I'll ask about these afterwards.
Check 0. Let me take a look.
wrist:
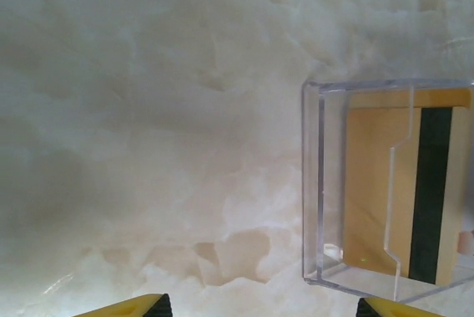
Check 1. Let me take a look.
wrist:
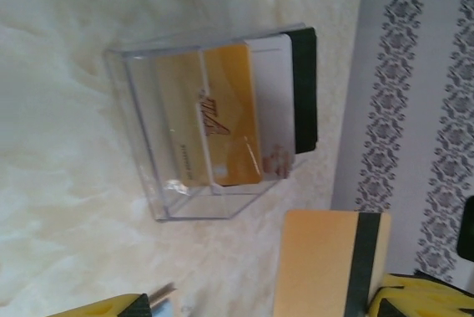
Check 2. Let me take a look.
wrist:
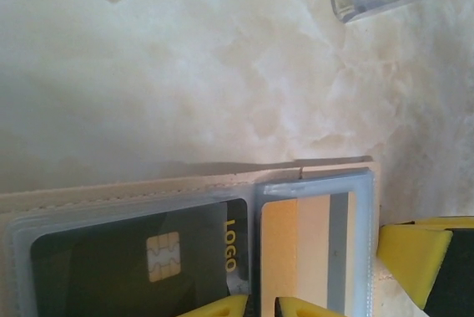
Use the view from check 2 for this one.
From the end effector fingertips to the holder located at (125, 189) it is 5 cm.
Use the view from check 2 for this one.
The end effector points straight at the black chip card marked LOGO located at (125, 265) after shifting 3 cm left and 2 cm up.
